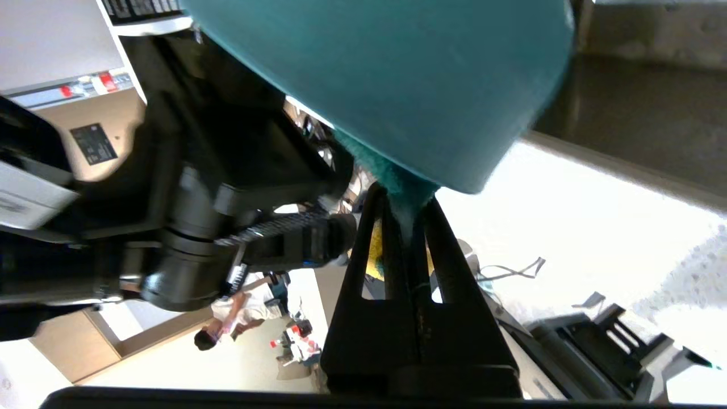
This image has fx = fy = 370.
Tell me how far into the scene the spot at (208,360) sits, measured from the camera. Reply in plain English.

The depth of the spot at (208,360) is 334.3 cm.

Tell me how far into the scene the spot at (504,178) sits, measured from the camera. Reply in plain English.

The depth of the spot at (504,178) is 31.4 cm.

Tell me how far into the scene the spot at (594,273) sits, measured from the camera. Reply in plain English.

The depth of the spot at (594,273) is 26.7 cm.

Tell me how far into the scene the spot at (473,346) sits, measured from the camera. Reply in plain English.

The depth of the spot at (473,346) is 7.7 cm.

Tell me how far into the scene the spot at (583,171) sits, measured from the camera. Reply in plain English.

The depth of the spot at (583,171) is 24.5 cm.

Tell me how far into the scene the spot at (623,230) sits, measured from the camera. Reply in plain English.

The depth of the spot at (623,230) is 23.5 cm.

